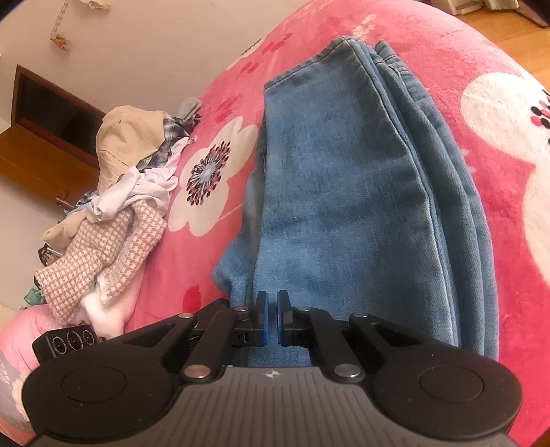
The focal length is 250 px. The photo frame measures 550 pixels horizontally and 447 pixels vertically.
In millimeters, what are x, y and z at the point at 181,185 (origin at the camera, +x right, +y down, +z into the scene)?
(-185, -101, 490)

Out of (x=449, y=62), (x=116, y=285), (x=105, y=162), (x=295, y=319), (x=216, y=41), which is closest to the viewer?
(x=295, y=319)

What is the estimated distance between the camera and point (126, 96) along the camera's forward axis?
1445 millimetres

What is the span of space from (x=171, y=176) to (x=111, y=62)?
1.471m

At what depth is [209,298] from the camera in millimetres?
290

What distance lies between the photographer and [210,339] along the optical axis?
72 mm

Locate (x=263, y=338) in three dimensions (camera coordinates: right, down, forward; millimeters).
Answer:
(-4, 41, 97)

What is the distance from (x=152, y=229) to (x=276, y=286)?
32.6 centimetres

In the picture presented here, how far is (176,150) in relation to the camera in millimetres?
579

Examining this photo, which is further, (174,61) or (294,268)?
(174,61)

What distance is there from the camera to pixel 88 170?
192.9cm

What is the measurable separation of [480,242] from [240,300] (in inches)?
6.60

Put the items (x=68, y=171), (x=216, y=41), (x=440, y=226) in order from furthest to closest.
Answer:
1. (x=68, y=171)
2. (x=216, y=41)
3. (x=440, y=226)

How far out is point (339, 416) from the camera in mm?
39

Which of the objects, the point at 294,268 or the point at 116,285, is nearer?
the point at 294,268

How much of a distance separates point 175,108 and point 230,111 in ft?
4.686

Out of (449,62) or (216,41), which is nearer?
(449,62)

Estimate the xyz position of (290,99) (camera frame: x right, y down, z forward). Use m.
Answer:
(0.019, -0.143, 0.244)

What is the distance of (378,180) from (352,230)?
3.9cm

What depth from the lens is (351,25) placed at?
0.976 feet

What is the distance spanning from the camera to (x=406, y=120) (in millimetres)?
150

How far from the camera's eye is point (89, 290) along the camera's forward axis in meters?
0.399

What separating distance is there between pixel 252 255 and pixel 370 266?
0.338 feet
